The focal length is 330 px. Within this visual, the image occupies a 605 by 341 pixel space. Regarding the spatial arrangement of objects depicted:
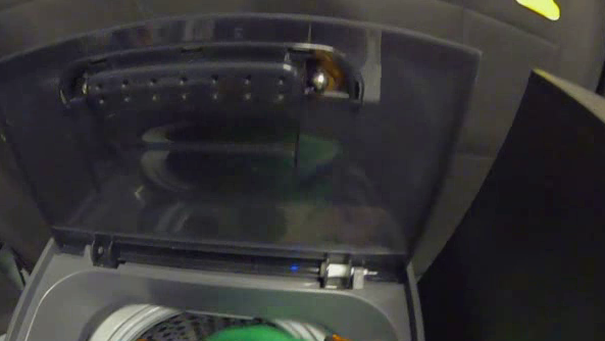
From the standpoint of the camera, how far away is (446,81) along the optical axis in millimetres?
195

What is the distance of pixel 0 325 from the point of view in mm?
737

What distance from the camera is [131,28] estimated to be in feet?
0.541

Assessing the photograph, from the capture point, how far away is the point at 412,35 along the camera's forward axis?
7.01 inches

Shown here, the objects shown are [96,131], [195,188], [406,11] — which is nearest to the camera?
[96,131]

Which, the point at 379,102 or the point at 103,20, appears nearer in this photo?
the point at 379,102

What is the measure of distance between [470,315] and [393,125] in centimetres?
18.1

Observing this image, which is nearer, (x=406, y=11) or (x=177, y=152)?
(x=177, y=152)

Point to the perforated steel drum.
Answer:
[168,333]

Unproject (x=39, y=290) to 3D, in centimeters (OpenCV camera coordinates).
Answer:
(-23.1, 11.7, 21.1)

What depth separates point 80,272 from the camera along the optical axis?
238 mm

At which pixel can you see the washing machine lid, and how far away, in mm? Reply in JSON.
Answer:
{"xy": [235, 139], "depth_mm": 213}

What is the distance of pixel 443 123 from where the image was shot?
21.3 cm

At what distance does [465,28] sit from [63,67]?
0.688 metres

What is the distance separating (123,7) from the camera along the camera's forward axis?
1.458 ft

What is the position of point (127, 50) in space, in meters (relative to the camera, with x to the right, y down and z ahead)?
(-0.100, -0.088, 0.171)

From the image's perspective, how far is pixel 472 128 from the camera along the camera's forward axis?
711 mm

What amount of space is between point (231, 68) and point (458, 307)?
272mm

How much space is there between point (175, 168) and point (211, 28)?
114 millimetres
